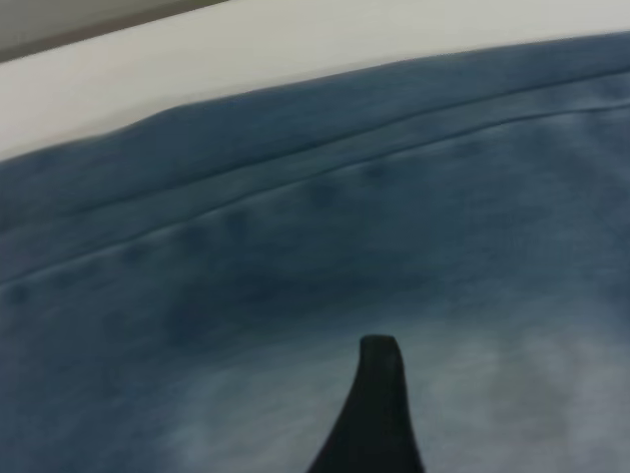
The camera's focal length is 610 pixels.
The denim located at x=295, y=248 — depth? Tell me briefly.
229 millimeters, roughly.
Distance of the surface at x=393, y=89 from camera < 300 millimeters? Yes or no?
yes
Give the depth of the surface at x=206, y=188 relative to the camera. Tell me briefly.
Close to 234 millimeters.
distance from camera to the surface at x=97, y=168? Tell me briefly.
Around 235 millimeters.
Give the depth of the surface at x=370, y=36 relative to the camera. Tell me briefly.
Estimated at 258 millimeters.
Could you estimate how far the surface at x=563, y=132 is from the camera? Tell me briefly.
Estimated at 251 millimeters.
